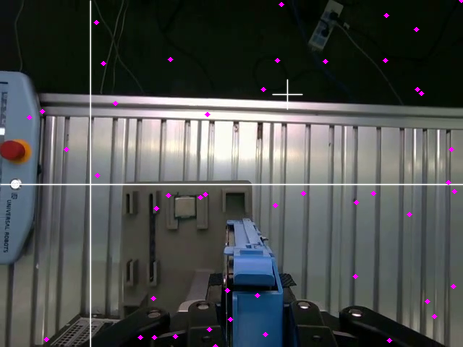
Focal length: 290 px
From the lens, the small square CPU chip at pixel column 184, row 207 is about 45.3 centimetres away.
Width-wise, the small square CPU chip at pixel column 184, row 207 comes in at 3.3 centimetres.
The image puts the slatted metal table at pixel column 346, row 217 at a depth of 47.7 centimetres.
